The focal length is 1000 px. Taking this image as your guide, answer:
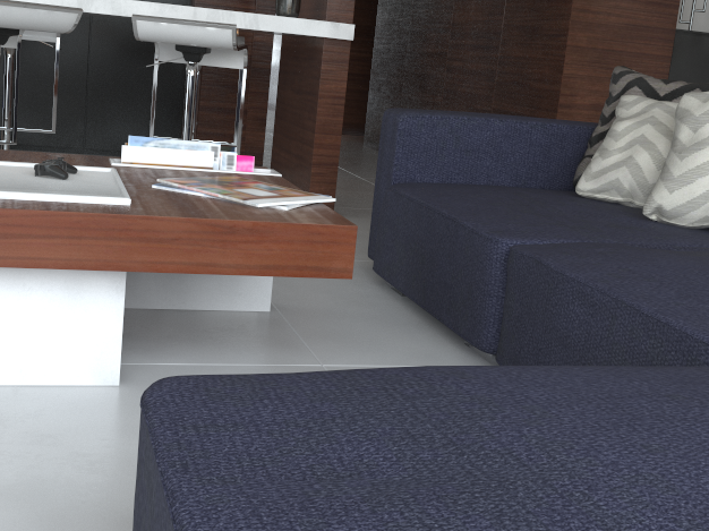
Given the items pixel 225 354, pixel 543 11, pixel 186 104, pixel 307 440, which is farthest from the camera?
pixel 543 11

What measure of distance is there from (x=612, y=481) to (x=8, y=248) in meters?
1.15

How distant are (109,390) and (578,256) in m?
0.93

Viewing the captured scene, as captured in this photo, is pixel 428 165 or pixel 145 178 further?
pixel 428 165

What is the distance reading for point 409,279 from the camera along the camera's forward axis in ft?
8.59

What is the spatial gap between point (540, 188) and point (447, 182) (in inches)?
12.1

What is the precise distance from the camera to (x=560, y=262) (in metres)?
1.93

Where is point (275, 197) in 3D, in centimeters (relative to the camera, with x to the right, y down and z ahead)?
(-16, -13, 197)

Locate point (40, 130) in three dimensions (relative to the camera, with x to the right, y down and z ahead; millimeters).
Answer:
(-1266, -543, 3984)

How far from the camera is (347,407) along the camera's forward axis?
1007mm

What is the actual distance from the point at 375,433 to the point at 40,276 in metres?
1.02

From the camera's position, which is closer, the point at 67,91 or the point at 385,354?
the point at 385,354

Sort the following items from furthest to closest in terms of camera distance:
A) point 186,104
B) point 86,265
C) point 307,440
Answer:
point 186,104
point 86,265
point 307,440

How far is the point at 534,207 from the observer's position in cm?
249

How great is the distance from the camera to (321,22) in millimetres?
3769

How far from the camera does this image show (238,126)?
4.24 m

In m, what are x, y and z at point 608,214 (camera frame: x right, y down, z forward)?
(0.63, -0.13, 2.49)

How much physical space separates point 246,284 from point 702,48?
323 cm

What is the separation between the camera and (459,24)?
5710 mm

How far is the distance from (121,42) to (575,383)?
4377mm

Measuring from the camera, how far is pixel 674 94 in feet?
9.48

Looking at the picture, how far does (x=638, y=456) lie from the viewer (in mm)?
893

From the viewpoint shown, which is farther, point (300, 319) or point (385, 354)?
point (300, 319)
